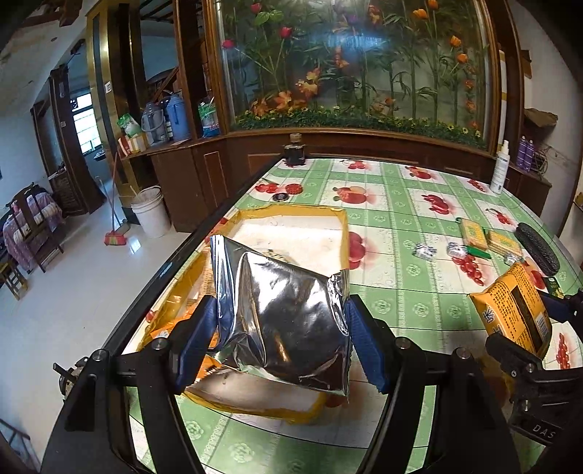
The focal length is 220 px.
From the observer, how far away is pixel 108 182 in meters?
2.846

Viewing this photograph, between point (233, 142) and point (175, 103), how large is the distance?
21.27 inches

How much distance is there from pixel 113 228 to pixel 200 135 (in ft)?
4.336

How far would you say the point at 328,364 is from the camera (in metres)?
0.096

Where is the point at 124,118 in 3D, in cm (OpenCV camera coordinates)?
(-127.6, -99.0, 131.5)

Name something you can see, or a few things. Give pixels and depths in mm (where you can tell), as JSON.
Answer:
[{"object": "yellow-rimmed cardboard box", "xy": [344, 233], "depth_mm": 293}, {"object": "orange packet", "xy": [514, 310]}, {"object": "silver foil snack bag", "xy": [281, 310], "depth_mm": 103}]

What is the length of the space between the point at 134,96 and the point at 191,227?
4.528 feet

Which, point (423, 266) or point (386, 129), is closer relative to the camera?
point (423, 266)

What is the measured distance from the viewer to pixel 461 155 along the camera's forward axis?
3.161 feet

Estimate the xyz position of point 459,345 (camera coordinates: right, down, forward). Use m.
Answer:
(0.202, 0.120, 0.171)

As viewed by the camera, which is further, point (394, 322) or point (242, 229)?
point (242, 229)

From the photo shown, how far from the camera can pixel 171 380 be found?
0.196ft

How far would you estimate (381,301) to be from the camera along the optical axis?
0.244 meters

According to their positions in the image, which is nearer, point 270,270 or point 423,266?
point 270,270

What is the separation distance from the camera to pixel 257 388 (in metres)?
0.176

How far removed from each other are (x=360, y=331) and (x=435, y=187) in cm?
55.9

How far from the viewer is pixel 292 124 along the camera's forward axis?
123.2 cm

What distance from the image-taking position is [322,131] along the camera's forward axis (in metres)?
1.161
